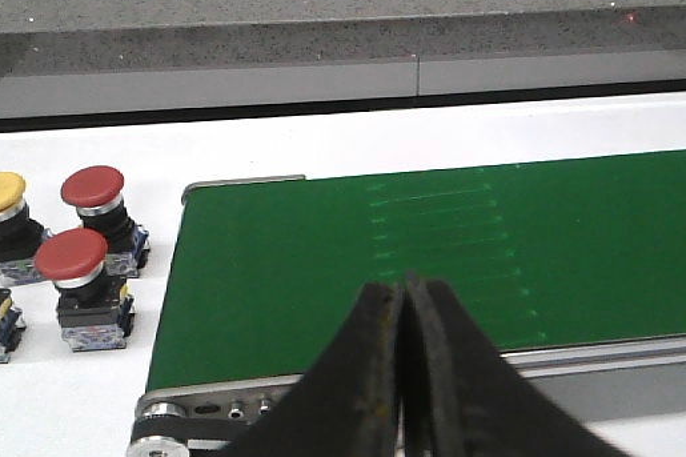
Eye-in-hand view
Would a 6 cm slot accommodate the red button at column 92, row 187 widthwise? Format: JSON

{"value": true}

